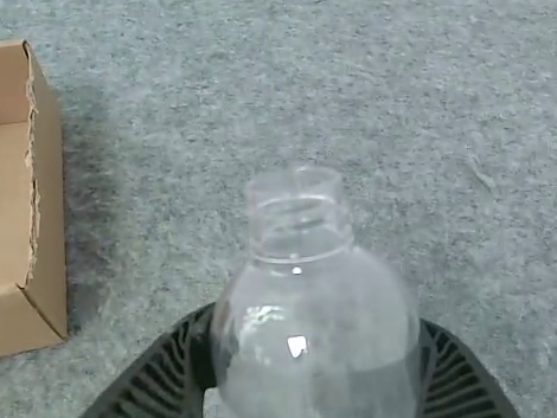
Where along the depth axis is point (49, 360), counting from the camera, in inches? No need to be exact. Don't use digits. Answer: ten inches
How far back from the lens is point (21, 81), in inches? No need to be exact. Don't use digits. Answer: thirteen inches
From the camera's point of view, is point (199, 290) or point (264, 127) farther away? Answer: point (264, 127)
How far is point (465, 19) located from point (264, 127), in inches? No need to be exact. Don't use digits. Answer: seven inches
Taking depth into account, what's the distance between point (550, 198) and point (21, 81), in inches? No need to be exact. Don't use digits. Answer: twelve inches
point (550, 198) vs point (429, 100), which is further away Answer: point (429, 100)
